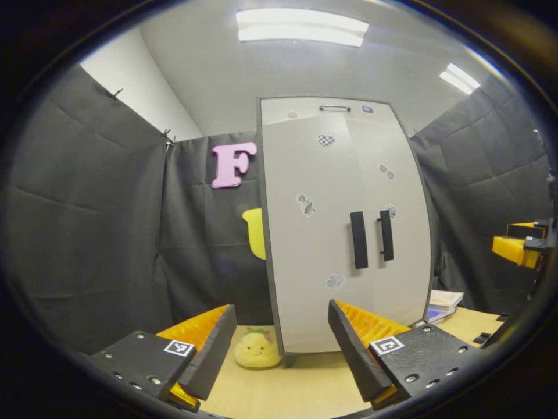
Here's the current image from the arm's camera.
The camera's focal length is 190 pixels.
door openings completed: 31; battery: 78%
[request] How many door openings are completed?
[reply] 31 door openings have been completed.
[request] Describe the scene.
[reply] A pale cabinet with dark handles and stickers on its doors stands on a light wooden surface. A yellow plush toy with a smiling face sits beside it, and a pink letter F hangs on the dark curtain behind. Gripper fingers with black and orange parts reach in from below, and ceiling lights shine overhead.
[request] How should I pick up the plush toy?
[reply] Grip it gently around its sides, since it looks soft and will squash easily.
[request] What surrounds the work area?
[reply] Dark, creased fabric curtains hang around it.
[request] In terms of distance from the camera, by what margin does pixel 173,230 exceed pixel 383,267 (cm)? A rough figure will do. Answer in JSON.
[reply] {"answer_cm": 50}
